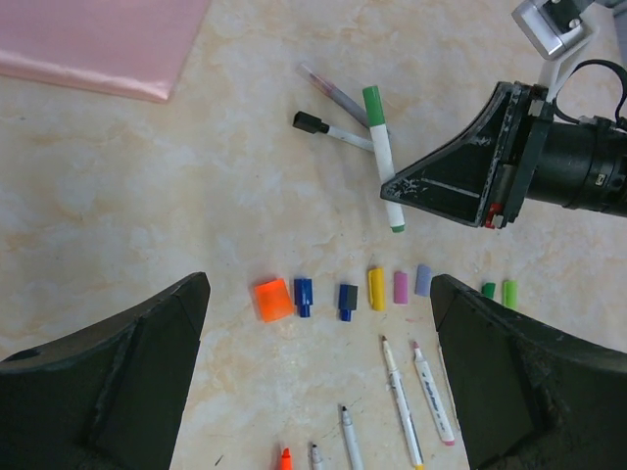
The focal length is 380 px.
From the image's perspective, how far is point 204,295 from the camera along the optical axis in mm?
147

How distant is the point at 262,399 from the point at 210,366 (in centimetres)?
5.2

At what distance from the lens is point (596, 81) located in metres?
0.629

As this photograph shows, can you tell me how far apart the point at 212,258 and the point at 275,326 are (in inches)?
3.09

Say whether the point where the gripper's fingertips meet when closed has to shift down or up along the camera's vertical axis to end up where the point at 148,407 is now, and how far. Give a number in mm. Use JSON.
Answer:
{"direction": "down", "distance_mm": 26}

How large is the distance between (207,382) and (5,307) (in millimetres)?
142

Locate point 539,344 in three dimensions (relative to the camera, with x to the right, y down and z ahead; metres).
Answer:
(0.047, 0.023, 0.081)

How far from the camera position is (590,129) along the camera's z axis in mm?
253

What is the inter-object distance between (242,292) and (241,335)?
0.035m

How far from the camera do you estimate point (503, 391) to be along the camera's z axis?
0.297 feet

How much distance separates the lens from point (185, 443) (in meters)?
0.280

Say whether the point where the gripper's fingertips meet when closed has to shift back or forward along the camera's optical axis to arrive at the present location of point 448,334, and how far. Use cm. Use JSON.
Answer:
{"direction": "back", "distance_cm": 2.0}

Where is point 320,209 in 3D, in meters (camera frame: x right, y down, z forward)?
(0.002, -0.025, 0.358)

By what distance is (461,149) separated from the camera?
27.4 cm

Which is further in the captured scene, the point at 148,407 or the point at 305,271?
the point at 305,271

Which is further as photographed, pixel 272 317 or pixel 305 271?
pixel 305 271

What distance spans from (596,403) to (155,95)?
0.320 metres

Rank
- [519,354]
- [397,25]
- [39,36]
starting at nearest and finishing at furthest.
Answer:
[519,354], [39,36], [397,25]

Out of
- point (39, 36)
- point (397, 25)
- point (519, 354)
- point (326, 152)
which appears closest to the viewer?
point (519, 354)

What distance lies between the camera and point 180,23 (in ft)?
1.025

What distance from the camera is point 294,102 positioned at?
0.361 m

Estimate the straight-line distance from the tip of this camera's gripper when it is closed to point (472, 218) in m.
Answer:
0.180

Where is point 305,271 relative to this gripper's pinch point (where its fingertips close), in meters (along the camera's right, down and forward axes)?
(-0.013, 0.013, 0.193)

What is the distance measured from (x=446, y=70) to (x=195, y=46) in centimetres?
29.8

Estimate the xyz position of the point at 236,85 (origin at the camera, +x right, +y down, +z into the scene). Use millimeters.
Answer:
(-72, -132, 336)

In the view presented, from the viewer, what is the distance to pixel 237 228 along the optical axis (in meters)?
0.320

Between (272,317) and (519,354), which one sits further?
(272,317)
